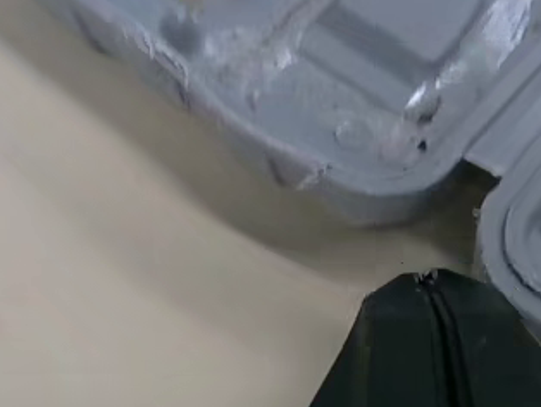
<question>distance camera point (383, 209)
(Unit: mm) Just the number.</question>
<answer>118</answer>
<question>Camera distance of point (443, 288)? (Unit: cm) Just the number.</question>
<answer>8.0</answer>
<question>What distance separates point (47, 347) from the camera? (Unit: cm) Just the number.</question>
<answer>13.5</answer>
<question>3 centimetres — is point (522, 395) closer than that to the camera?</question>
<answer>no</answer>
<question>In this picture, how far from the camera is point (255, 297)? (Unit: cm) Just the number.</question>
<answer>13.4</answer>
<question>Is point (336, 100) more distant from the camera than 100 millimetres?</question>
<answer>yes</answer>
